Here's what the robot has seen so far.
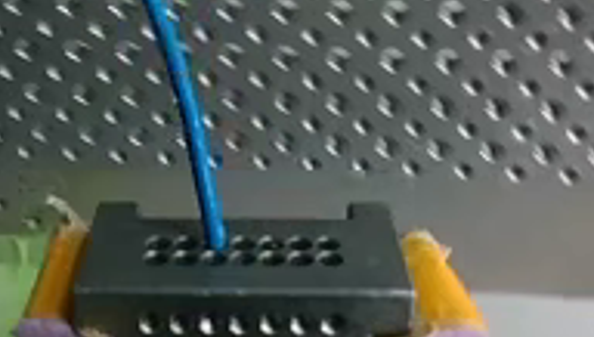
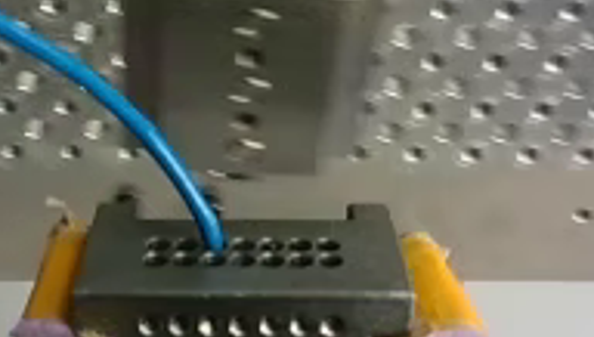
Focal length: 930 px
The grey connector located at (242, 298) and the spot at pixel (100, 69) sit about 0.192 m from each other.
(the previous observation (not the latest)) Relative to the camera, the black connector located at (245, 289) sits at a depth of 0.110 m.
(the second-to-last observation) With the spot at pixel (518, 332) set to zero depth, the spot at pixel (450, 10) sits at -0.095 m.
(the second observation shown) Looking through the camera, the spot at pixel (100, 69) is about 0.289 m away.
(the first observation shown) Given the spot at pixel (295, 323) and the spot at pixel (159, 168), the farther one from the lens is the spot at pixel (159, 168).
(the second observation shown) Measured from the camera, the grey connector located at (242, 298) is 0.111 m away.
